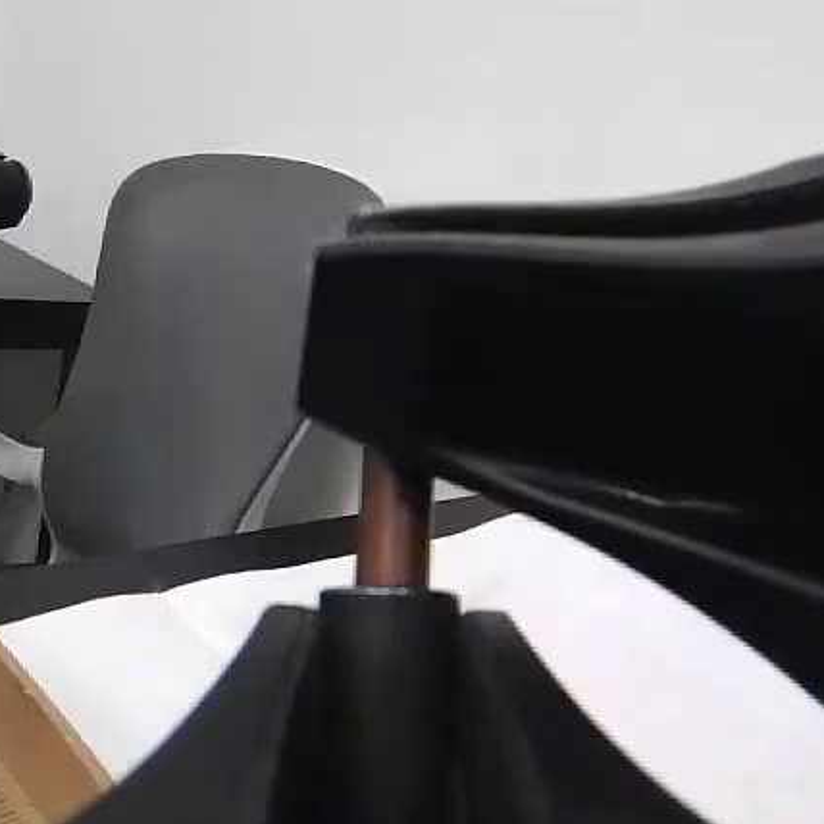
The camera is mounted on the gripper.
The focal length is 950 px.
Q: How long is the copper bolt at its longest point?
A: 1.4cm
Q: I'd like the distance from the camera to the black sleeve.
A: 10.6cm
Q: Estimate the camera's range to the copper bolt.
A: 11.6cm
